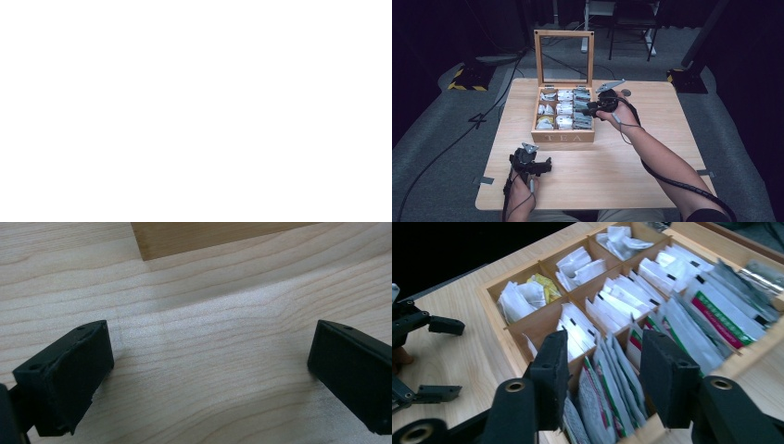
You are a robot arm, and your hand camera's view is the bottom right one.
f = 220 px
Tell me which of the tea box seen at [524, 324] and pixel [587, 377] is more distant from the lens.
The tea box seen at [524, 324]

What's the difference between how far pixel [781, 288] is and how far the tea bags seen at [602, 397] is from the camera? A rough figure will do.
35mm

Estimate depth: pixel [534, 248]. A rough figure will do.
407mm

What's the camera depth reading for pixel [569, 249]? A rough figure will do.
271mm

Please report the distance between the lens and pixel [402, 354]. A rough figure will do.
284mm

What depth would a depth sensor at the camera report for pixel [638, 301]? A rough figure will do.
213mm

